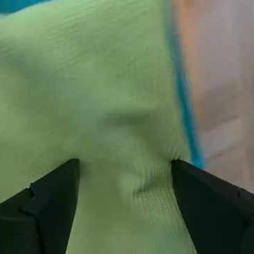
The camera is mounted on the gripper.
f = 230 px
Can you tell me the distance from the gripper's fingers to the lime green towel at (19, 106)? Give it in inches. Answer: 2.5 inches
